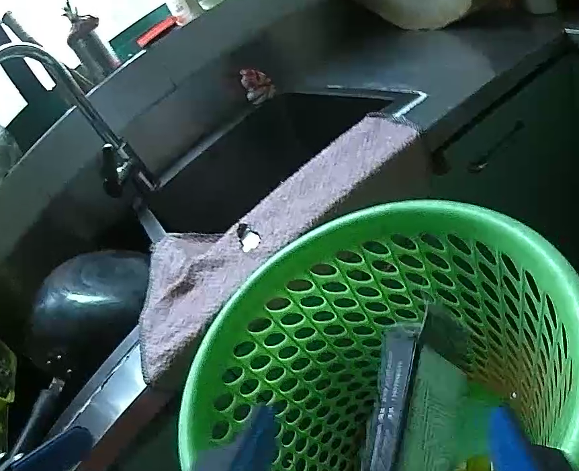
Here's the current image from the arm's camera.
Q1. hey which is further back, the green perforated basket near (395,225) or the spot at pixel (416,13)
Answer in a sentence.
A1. The spot at pixel (416,13) is further.

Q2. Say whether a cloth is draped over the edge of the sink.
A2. Yes, one is draped there.

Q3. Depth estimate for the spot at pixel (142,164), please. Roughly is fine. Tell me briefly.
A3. About 0.71 meters from the camera.

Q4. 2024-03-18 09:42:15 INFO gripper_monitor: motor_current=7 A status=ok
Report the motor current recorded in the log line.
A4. The recorded motor current is 7 A.

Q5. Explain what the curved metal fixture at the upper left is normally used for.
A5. It is a faucet, normally used to supply water to the sink.

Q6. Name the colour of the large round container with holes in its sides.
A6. The container is bright green.

